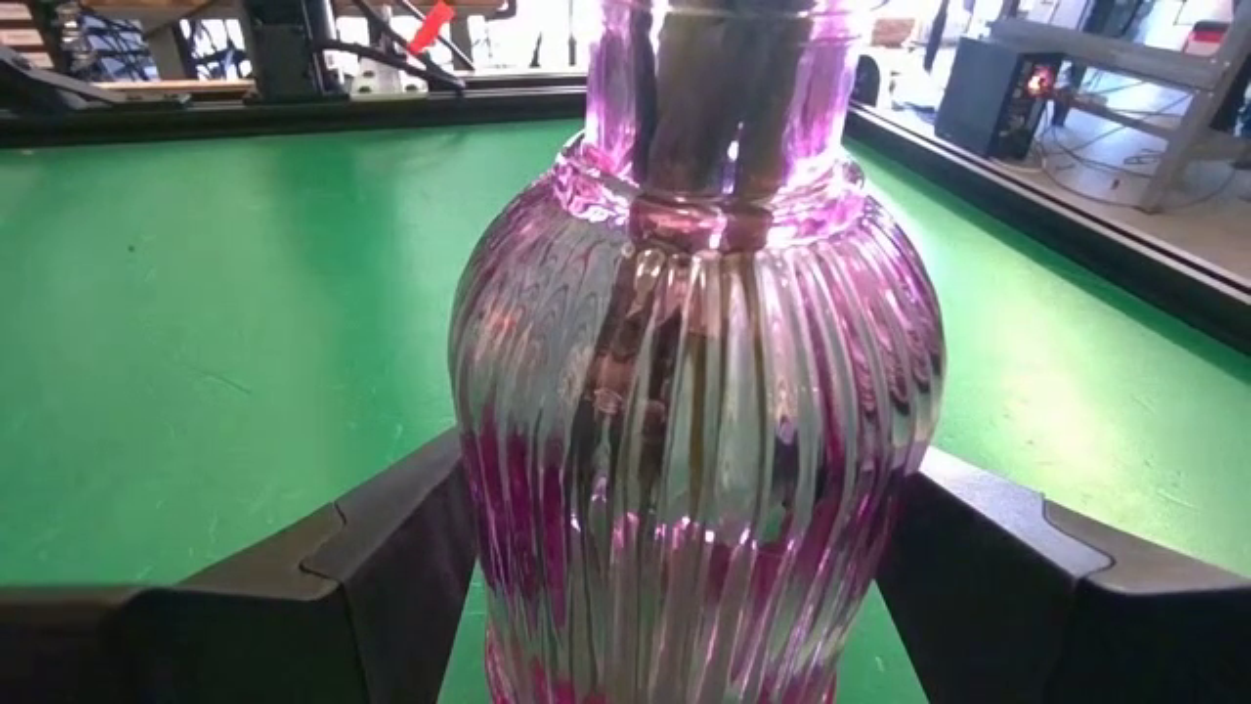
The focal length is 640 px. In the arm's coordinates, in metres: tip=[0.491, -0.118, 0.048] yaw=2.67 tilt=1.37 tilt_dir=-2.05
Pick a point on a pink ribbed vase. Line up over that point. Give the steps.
Pink ribbed vase: at (696, 409)
Spot straight below the gripper: (659, 635)
Offset right in the image ~ -0.004 m
Offset up in the image ~ -0.031 m, after correcting for the viewing angle (in raw pixels, the point is above the landing spot)
Image right, in the arm's axes = (cos(yaw), sin(yaw)) = (cos(2.67), sin(2.67)) = (-0.891, 0.454)
Image up, in the arm's axes = (-sin(yaw), cos(yaw)) = (-0.454, -0.891)
Move = offset right * image right + offset up * image up = -0.004 * (-0.891, 0.454) + (-0.031) * (-0.454, -0.891) = (0.018, 0.026) m
Goal = tip + move = (0.491, -0.118) + (0.018, 0.026) = (0.509, -0.092) m
Distance to move = sqrt(0.018**2 + 0.026**2) = 0.032 m
Lined up before the move (within 0.02 m)? 0.032 >= 0.02, so no
